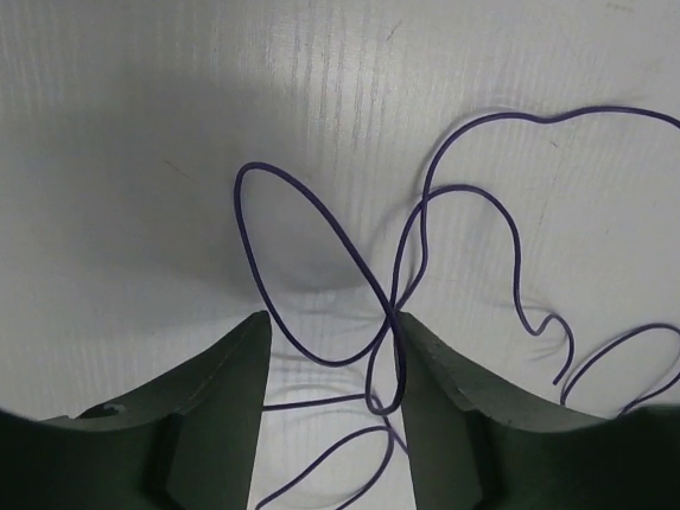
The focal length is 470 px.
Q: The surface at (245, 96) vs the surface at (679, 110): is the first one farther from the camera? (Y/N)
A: N.
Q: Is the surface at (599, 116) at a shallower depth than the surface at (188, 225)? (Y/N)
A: N.
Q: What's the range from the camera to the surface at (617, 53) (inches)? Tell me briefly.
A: 6.0 inches from the camera.
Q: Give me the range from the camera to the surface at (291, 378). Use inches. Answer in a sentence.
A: It's about 6.8 inches away.
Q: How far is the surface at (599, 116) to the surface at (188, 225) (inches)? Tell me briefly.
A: About 5.6 inches apart.
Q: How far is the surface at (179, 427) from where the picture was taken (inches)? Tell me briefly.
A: About 2.6 inches from the camera.
